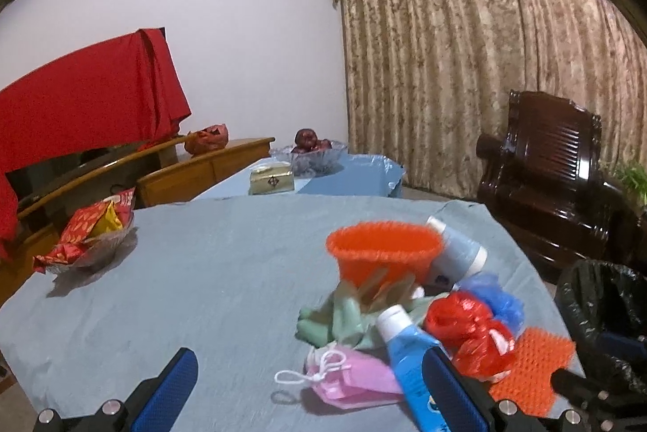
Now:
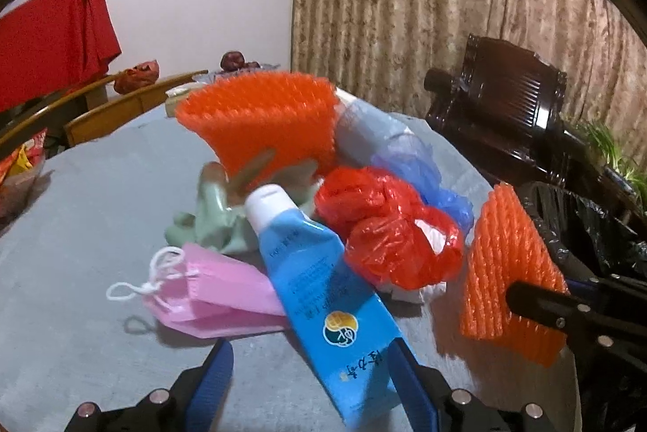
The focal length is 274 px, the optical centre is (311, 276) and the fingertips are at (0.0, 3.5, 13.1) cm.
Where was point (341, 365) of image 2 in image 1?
[437, 424]
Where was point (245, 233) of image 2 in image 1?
[372, 335]
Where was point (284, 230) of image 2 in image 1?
[406, 339]
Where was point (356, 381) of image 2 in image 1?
out of view
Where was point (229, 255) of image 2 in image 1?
[362, 351]
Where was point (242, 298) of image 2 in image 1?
[376, 383]
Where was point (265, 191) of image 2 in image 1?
[392, 311]
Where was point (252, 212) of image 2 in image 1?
[384, 326]
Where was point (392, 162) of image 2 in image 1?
[472, 285]
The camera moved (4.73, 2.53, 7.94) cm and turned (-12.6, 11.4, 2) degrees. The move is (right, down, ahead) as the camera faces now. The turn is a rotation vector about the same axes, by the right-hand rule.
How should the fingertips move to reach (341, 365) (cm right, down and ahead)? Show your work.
Match in image 1: (437, 424)
Lens distortion: too large to triangulate
Estimated depth ≈ 12.8 cm
Right of the camera = (x - centre x) * depth / focal length = (341 - 311) * 12.8 / 274 = 1.4 cm
Down from the camera = (y - centre y) * depth / focal length = (365 - 276) * 12.8 / 274 = 4.2 cm
From the fingertips = (right, down, depth) - fingertips = (1.4, 4.2, 12.8) - (0.0, 3.5, 13.1) = (1.4, 0.7, -0.3) cm
Is that point where the fingertips would close? yes
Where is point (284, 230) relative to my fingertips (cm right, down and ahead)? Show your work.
Match in image 1: (406, 339)
Lens distortion: too large to triangulate
Estimated depth ≈ 14.1 cm
Right of the camera = (x - centre x) * depth / focal length = (284 - 311) * 14.1 / 274 = -1.4 cm
Down from the camera = (y - centre y) * depth / focal length = (230 - 276) * 14.1 / 274 = -2.4 cm
From the fingertips = (right, down, depth) - fingertips = (-1.4, -2.4, 14.1) - (0.0, 3.5, 13.1) = (-1.4, -5.9, 1.0) cm
Is that point where the fingertips would close? no
